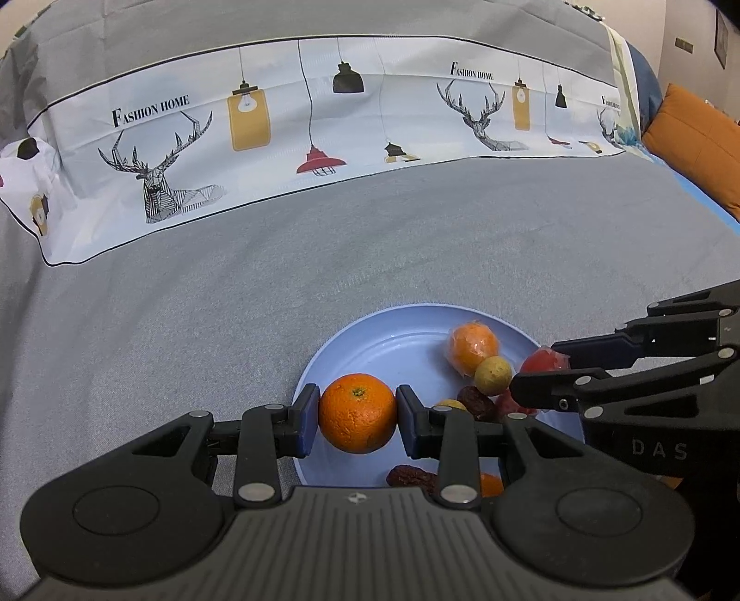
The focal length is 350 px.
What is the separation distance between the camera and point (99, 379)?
0.227 metres

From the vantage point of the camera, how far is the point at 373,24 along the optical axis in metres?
0.453

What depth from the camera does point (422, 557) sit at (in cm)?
4.4

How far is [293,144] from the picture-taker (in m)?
0.491

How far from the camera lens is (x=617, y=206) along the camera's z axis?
48.1 cm

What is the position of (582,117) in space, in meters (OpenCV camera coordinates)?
(0.634, -0.551, 0.722)

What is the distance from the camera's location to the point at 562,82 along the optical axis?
0.650 metres

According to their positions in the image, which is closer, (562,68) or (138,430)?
(138,430)

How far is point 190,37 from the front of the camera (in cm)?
35.5

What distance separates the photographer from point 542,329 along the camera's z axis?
0.287 m

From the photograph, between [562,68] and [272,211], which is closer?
[272,211]

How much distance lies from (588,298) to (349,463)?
0.976 ft

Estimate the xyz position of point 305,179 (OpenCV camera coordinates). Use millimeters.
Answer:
(-82, -192, 478)

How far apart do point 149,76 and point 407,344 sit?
53.4 cm

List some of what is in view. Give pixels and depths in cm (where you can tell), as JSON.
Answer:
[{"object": "orange cushion", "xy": [694, 139]}, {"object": "blue plate", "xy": [398, 338], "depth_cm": 26.7}, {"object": "small yellow-green fruit", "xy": [493, 376], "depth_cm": 21.3}]

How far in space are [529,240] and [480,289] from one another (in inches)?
5.08

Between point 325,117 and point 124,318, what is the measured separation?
42.3 centimetres

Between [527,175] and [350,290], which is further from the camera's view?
[527,175]
